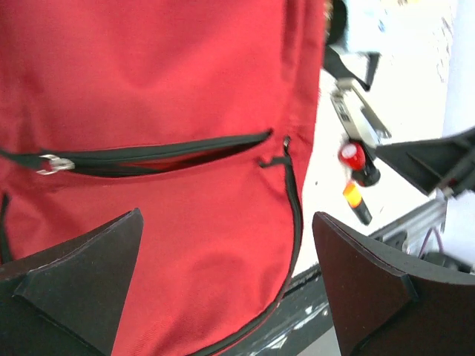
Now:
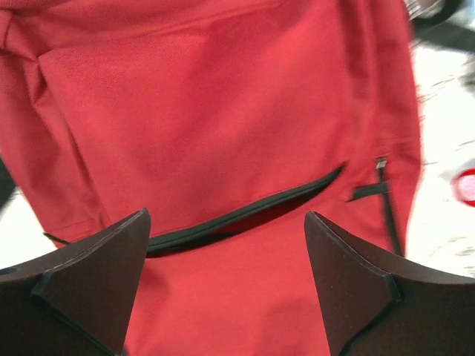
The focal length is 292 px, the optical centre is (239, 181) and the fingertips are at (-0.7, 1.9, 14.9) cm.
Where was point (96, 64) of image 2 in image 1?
out of view
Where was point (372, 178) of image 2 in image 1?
[280, 151]
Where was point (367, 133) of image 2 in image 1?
[283, 111]
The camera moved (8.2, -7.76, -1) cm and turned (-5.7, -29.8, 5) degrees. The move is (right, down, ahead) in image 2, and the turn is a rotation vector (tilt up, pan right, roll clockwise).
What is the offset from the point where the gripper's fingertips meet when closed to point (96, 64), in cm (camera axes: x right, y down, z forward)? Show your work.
In image 1: out of view, so can't triangulate
Depth ≈ 20.3 cm
Right of the camera ≈ -10.1 cm
Down from the camera ≈ -8.2 cm
Offset = (right, down, depth) − fingertips = (-10.1, -8.2, 20.3) − (-0.7, 1.9, 14.9) = (-9.4, -10.1, 5.4) cm
Would closing now pinch that exact spot? no
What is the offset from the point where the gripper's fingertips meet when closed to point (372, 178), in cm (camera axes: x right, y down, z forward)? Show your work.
In image 1: (280, 151)
Lens distortion: small
Without the rotation = (280, 151) rotated by (5.7, 29.8, -5) degrees = (463, 97)
Disparity in x = 463 − 372 = 91 px
Pixels from centre = 463 − 239 = 224 px
Depth = (focal length × move right − pixels from centre × move ahead) ÷ disparity = (292 × 8.2 − 224 × (-1)) ÷ 91 = (2394.4 − (-224)) ÷ 91 = 2618.4 ÷ 91 = 28.8 cm
Right of the camera = (x − centre x) × depth ÷ focal length = (372 − 239) × 28.8 ÷ 292 = 13.1 cm
Down from the camera = (y − centre y) × depth ÷ focal length = (178 − 181) × 28.8 ÷ 292 = -0.3 cm
Offset = (right, down, depth) − fingertips = (13.1, -0.3, 28.8) − (-0.7, 1.9, 14.9) = (13.8, -2.2, 13.9) cm
Would closing now pinch that exact spot? no
